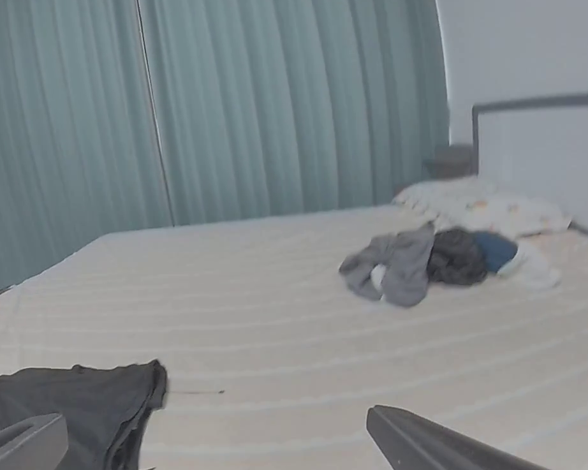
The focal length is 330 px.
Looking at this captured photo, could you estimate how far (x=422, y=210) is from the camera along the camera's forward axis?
4.621ft

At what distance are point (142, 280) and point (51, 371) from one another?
0.464 meters

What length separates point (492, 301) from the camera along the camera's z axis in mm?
677

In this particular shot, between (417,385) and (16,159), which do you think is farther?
(16,159)

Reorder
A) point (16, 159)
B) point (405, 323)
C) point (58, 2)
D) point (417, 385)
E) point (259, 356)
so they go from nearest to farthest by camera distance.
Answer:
point (417, 385)
point (259, 356)
point (405, 323)
point (58, 2)
point (16, 159)

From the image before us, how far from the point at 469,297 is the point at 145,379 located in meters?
0.665

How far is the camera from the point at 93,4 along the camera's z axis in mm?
1504

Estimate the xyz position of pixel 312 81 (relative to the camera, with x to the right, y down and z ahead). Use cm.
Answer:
(12.8, -83.6, 176.3)

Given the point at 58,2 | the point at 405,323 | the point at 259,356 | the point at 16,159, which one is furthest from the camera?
the point at 16,159

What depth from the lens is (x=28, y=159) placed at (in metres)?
1.696

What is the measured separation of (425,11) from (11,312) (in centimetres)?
237.5

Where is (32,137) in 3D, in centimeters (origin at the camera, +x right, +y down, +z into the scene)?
(-165.3, -67.5, 166.7)

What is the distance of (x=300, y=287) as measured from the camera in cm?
81.2

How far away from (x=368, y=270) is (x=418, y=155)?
54.30 inches

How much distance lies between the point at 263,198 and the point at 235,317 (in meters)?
1.293

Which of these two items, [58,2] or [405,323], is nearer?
[405,323]

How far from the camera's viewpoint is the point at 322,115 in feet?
5.966

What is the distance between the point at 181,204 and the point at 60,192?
83.5 centimetres

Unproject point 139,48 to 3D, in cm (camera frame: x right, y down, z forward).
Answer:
(-82.4, -109.3, 161.3)

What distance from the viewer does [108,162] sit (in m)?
1.764

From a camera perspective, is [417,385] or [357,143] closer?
[417,385]

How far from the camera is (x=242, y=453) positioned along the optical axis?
1.147 feet

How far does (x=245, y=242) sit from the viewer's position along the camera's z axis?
48.01 inches
